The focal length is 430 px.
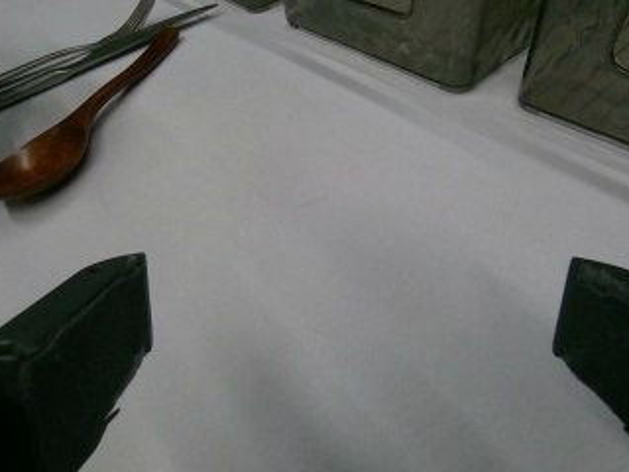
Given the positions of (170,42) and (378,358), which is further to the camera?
(170,42)

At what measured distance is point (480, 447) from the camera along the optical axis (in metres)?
0.116

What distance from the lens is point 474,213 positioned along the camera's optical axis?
0.170 metres

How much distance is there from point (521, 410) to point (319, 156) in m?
0.133

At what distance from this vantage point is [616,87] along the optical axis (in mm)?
176

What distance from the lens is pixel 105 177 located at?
8.43 inches

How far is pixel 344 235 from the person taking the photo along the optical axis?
0.171m

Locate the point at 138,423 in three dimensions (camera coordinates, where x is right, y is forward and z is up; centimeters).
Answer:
(-5.5, 13.2, -5.9)

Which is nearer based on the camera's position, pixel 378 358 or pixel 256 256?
pixel 378 358

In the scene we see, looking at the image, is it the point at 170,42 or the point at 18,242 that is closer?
the point at 18,242

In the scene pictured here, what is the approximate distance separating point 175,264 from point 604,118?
0.192 metres

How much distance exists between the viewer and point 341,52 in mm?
265

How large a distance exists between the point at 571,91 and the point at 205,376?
19.2cm

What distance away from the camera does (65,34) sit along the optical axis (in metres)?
0.340

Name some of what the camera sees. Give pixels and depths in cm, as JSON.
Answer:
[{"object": "spoon", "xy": [48, 156], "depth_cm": 21.4}]

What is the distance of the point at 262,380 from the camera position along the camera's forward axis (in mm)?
136

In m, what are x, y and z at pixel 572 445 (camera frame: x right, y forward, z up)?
(0.069, 0.113, -0.056)
